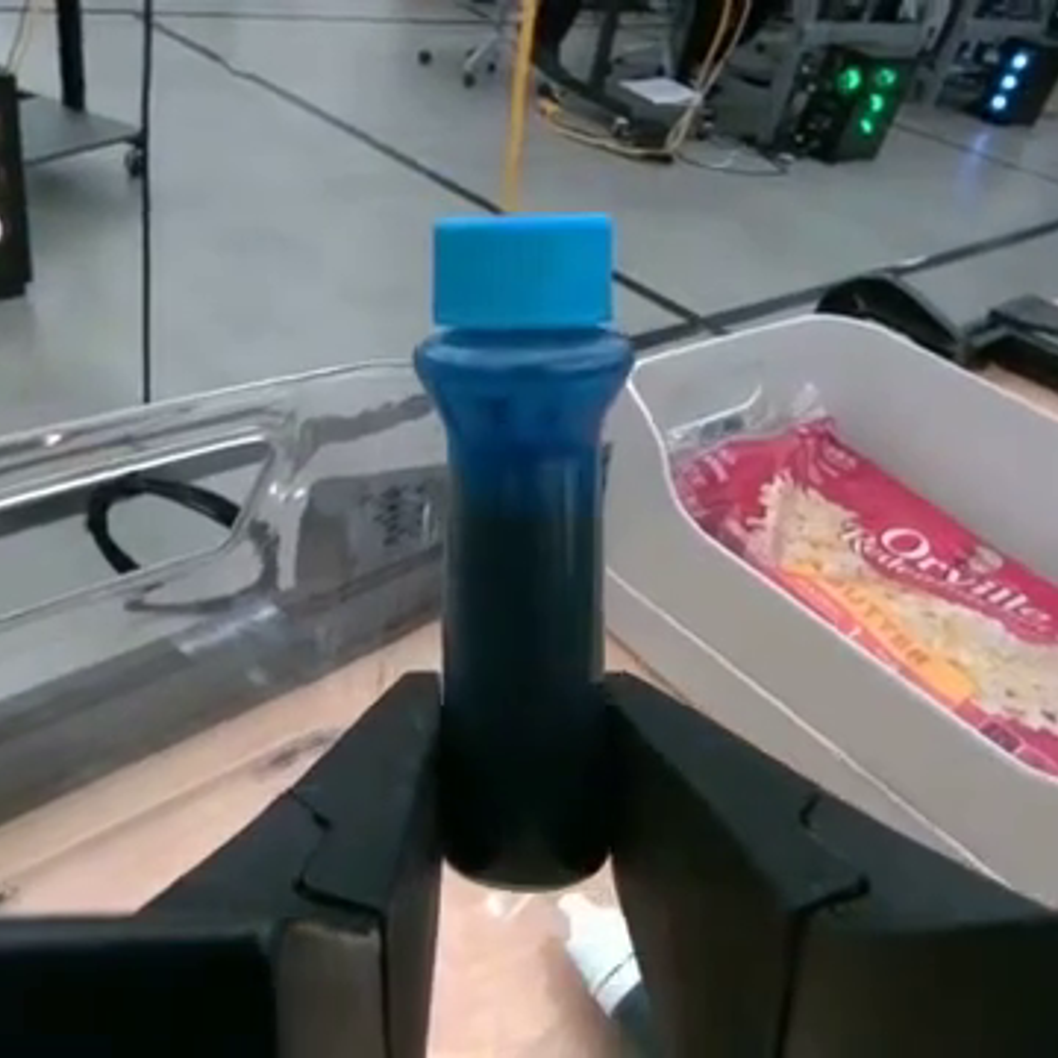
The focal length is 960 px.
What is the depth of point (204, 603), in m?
0.256
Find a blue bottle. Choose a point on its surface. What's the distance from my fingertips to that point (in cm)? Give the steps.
Where the fingertips would meet: pixel (513, 705), depth ≈ 11.0 cm
Blue bottle: pixel (512, 559), depth ≈ 9.1 cm
Ahead = object depth - fingertip depth = 9.1 - 11.0 = -1.9 cm
Right of the fingertips ≈ -0.2 cm
Down from the fingertips ≈ -1.7 cm
Distance = sqrt(ahead^2 + right^2 + down^2) = sqrt((-1.9)^2 + (-0.2)^2 + (-1.7)^2) = 2.6 cm
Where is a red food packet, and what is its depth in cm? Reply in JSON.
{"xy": [962, 615], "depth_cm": 27.8}
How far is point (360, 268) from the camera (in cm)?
249.8
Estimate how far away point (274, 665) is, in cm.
26.8
